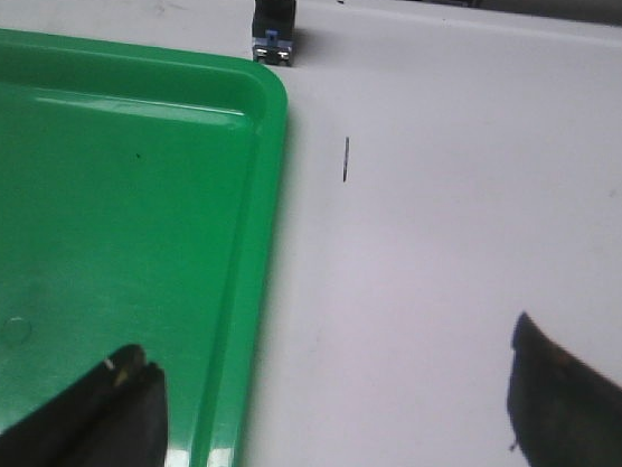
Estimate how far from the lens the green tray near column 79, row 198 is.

Maybe 34.8 centimetres.

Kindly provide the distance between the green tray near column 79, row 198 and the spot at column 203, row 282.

The distance is about 9.7 centimetres.

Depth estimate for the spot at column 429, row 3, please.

Depth: 46.1 centimetres.

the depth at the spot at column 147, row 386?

Looks like 10.6 centimetres.

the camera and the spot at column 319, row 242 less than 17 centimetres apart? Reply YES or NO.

NO

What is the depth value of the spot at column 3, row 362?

I'd say 29.9 centimetres.

